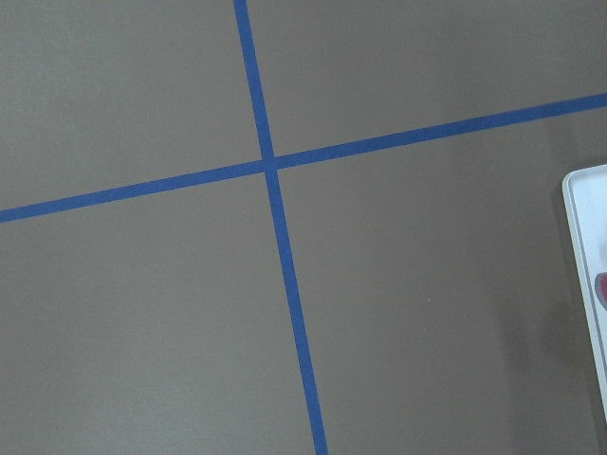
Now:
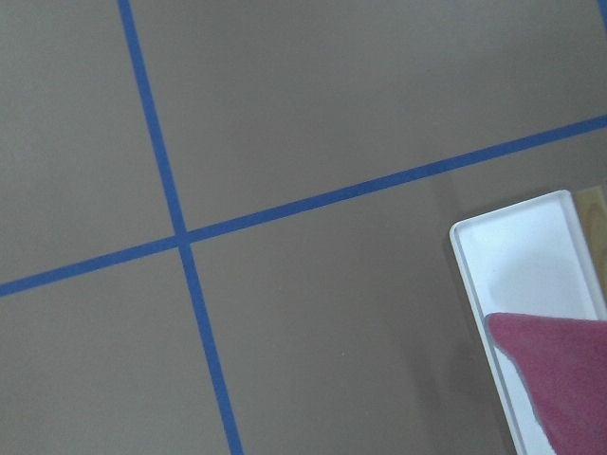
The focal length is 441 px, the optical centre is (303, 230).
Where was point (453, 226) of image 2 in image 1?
[568, 175]
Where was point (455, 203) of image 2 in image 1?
[572, 150]
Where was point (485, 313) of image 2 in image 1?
[591, 273]
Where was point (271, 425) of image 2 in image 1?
[345, 364]
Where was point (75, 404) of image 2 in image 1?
[150, 320]
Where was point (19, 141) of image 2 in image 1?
[111, 49]
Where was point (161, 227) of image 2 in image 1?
[249, 151]
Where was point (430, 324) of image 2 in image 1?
[527, 279]
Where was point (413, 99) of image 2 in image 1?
[538, 29]
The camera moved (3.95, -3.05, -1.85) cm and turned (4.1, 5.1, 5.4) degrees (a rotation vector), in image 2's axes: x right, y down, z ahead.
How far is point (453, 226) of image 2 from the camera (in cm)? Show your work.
Same point in image 1: (568, 175)
Lens distortion: small
Without the rotation = (568, 175) rotated by (-4.1, -5.1, -5.4) degrees = (511, 187)
Shift in x = 511 - 453 = 58 px
Pixels from centre = 511 - 303 = 208 px
Depth = (focal length × move right - pixels from centre × move ahead) / shift = (441 × 3.95 - 208 × (-1.85)) / 58 = (1741.95 - (-384.8)) / 58 = 2126.75 / 58 = 36.7 cm
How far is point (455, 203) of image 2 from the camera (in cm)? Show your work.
Same point in image 1: (572, 150)
Lens distortion: small
Without the rotation = (572, 150) rotated by (-4.1, -5.1, -5.4) degrees = (511, 164)
Shift in x = 511 - 455 = 56 px
Pixels from centre = 511 - 303 = 208 px
Depth = (focal length × move right - pixels from centre × move ahead) / shift = (441 × 3.95 - 208 × (-1.85)) / 56 = (1741.95 - (-384.8)) / 56 = 2126.75 / 56 = 38.0 cm
